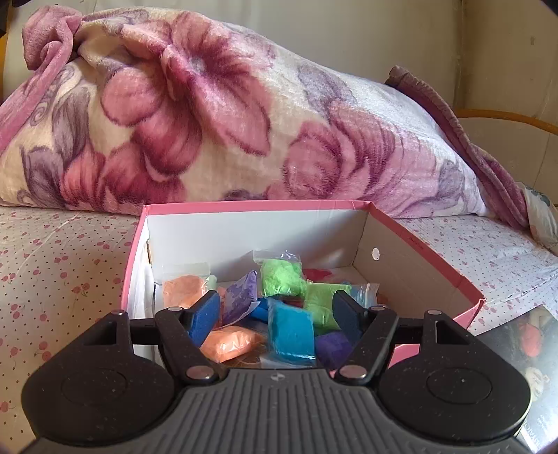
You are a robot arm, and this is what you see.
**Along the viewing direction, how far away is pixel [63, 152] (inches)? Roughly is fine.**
14 in, roughly.

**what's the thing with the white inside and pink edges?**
it's an open box with some small colorful packets in it.

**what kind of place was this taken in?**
it looks like a bedroom, on top of a bed.

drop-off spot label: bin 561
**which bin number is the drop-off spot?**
the drop-off spot is bin 561.

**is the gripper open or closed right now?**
it's open

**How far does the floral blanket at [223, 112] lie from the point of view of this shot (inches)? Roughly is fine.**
Roughly 15 in.

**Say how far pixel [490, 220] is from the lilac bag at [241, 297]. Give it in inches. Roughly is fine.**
They're about 33 in apart.

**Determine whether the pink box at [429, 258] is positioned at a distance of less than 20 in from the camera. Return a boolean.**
True

